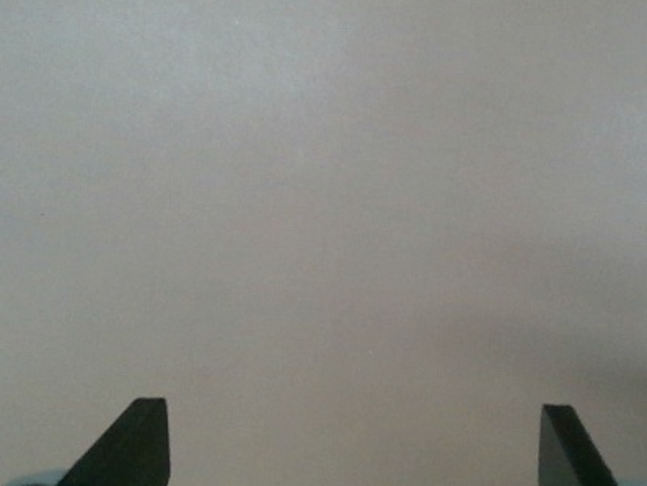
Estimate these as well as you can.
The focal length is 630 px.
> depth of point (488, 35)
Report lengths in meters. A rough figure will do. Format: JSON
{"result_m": 0.58}
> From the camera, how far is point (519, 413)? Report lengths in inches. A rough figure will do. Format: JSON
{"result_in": 25}
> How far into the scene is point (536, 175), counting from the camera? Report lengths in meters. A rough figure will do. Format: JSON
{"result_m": 0.60}
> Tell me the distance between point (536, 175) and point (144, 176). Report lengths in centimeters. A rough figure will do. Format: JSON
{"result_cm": 39}
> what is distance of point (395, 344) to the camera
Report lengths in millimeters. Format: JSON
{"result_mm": 641}
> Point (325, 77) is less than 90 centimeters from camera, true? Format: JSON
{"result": true}
